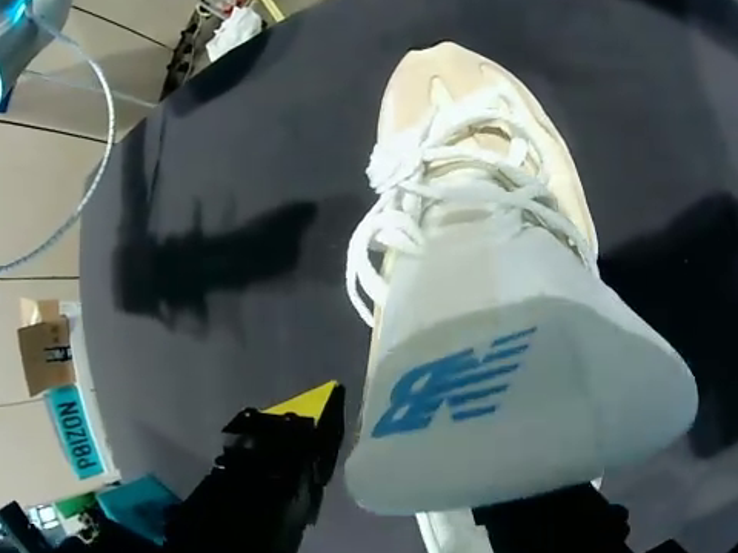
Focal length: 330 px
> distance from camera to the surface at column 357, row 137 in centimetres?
22 cm
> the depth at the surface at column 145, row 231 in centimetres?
37 cm
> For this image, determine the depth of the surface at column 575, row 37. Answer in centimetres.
14 cm
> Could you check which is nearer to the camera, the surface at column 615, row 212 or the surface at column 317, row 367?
the surface at column 615, row 212
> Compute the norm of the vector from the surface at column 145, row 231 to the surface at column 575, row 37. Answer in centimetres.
52 cm
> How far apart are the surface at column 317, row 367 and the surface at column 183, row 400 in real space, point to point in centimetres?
23 cm
